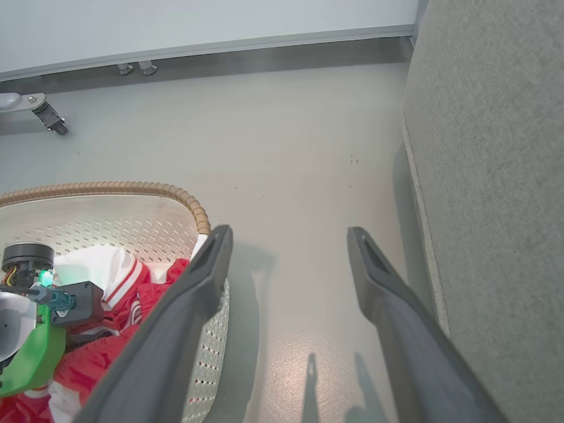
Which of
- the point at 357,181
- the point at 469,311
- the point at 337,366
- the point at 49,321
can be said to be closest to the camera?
the point at 469,311

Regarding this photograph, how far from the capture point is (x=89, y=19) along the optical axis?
0.522 meters

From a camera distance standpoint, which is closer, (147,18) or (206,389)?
(206,389)

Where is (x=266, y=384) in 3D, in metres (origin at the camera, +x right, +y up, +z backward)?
(-0.016, -0.183, -0.303)

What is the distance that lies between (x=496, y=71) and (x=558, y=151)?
6.4 centimetres

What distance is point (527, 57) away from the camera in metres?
0.128

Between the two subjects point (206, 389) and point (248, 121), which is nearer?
point (206, 389)

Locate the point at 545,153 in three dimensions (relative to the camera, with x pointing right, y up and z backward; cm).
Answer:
(10.7, 2.4, -11.5)

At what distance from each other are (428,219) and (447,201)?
0.136 feet

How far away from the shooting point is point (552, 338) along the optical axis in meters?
0.107

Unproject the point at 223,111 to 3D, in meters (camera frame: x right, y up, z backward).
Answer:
(-0.114, 0.194, -0.558)

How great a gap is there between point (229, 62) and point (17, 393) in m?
0.657

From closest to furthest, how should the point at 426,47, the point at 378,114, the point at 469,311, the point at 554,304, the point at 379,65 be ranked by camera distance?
the point at 554,304
the point at 469,311
the point at 426,47
the point at 378,114
the point at 379,65

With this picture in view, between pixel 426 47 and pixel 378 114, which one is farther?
pixel 378 114

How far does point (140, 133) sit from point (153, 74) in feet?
0.670

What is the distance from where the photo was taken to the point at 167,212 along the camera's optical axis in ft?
0.945

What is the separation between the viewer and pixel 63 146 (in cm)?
57.1

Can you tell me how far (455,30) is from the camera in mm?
193

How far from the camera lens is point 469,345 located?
0.171m

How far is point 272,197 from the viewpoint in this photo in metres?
0.432

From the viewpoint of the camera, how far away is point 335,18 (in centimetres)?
50.4

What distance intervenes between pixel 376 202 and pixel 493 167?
0.256 m

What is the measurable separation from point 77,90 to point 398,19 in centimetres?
72.8
